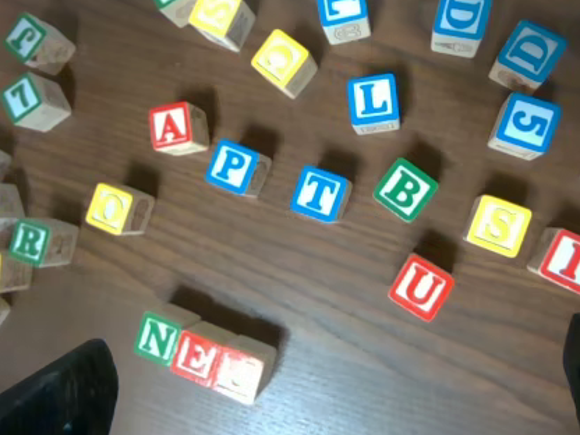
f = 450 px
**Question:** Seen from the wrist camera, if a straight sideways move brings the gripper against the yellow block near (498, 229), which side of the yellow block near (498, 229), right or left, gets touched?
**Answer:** left

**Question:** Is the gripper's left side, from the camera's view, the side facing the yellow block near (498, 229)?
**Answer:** no

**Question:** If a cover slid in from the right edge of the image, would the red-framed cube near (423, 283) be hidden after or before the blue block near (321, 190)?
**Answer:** before

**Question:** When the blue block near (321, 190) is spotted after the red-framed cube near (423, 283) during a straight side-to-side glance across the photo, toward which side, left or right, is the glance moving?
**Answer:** left

